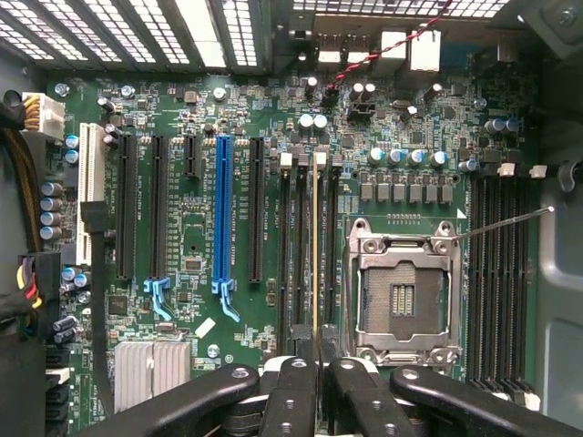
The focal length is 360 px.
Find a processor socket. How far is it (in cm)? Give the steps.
Location: (403, 294)
Opposite edges: (348, 291), (460, 296)
Size in the image = sqrt((460 - 348)^2 + (296 - 291)^2) = 112 px
Real size: about 7.4 cm
Distance from the camera = focal length * real size / size in the image = 360 * 7.4 / 112 = 23.8 cm
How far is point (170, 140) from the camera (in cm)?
23.0
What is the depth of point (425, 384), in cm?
9.6
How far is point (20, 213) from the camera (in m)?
0.217
